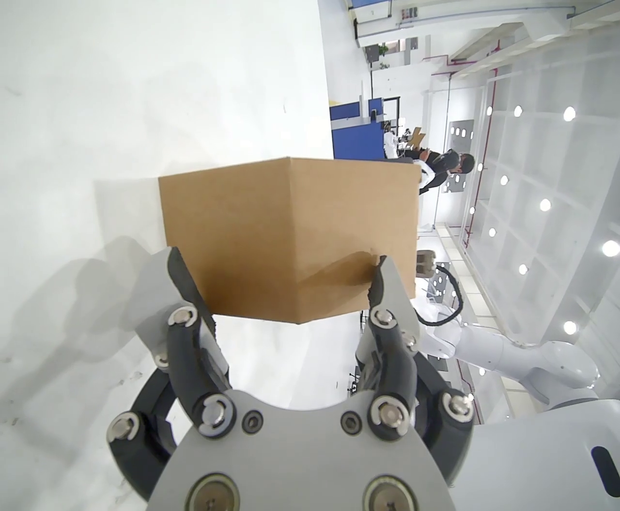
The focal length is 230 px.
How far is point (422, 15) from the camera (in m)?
4.10
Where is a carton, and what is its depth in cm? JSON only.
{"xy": [290, 236], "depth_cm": 10.4}
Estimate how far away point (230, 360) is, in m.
0.20
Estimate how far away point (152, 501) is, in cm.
4.4
